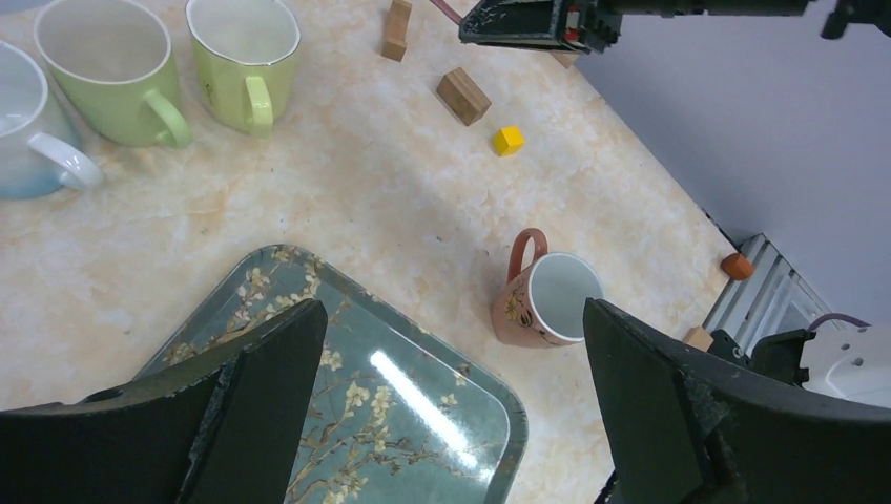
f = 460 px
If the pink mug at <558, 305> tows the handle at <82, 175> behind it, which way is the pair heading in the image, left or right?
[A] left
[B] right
B
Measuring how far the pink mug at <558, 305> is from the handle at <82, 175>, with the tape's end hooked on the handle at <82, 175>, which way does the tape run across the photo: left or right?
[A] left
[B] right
B
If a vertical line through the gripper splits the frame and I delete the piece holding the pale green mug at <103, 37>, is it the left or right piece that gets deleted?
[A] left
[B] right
A
